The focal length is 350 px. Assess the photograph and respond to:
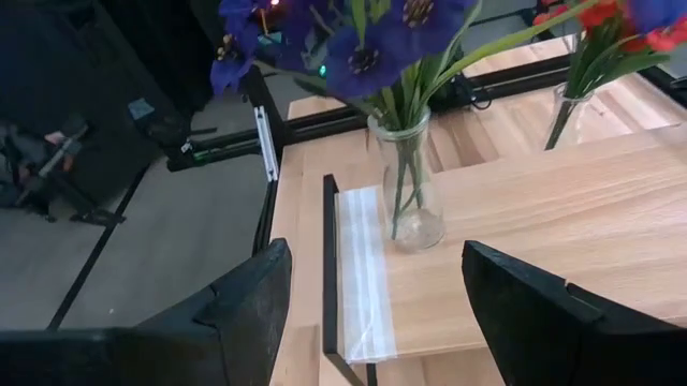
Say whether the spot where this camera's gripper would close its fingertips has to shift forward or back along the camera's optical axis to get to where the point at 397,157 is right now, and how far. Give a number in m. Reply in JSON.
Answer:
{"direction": "forward", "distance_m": 0.159}

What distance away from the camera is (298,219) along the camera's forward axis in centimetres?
62.1

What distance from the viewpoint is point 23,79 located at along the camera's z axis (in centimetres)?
179.4

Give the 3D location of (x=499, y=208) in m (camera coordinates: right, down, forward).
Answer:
(0.152, 0.016, 0.354)

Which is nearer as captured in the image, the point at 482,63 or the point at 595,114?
the point at 595,114

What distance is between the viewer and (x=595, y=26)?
1.219 ft

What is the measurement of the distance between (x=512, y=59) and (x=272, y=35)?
2.567 ft

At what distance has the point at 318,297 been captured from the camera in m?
0.502

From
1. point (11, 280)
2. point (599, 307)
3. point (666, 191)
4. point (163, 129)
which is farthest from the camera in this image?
point (11, 280)

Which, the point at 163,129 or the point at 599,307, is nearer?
the point at 599,307

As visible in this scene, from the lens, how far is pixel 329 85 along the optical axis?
0.506 feet

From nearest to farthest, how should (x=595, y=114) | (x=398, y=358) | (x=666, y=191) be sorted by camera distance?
(x=398, y=358), (x=666, y=191), (x=595, y=114)

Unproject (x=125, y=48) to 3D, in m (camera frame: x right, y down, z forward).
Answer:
(-1.412, -0.905, 2.154)

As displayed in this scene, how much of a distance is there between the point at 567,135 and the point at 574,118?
0.031 metres

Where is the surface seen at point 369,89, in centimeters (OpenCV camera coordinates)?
(0.8, -4.4, 14.9)

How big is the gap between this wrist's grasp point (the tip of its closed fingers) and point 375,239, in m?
0.258

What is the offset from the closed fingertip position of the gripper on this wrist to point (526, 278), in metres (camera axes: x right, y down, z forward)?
(0.029, 0.000, -0.032)

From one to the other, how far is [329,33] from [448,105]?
0.618 m

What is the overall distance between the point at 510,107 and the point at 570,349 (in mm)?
713

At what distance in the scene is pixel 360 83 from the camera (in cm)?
14.9

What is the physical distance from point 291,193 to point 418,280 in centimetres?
40.0

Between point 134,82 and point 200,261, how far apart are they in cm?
132.6

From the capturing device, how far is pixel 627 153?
1.181 feet

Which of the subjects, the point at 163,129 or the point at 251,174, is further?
the point at 251,174

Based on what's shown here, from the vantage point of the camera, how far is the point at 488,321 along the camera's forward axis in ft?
0.295

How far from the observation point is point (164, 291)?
5.704ft

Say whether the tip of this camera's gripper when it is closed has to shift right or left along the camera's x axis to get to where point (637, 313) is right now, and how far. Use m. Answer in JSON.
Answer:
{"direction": "right", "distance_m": 0.041}
